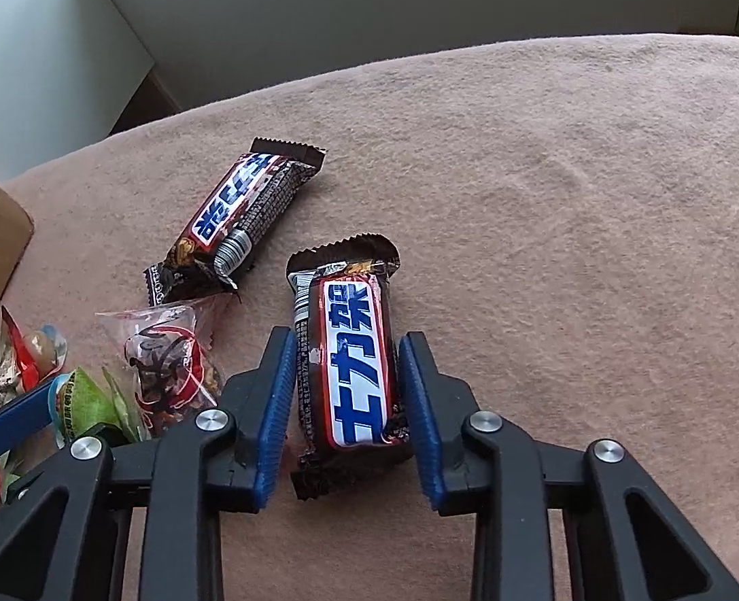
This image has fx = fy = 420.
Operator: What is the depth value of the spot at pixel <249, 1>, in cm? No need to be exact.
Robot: 50 centimetres
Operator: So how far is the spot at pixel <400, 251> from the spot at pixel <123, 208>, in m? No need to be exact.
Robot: 0.17 metres
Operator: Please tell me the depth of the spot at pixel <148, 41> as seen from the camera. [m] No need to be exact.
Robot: 0.56 metres
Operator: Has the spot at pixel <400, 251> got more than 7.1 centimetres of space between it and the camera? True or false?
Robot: true
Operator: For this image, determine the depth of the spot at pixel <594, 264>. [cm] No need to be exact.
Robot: 12 centimetres
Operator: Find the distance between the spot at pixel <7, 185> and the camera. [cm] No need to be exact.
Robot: 30 centimetres
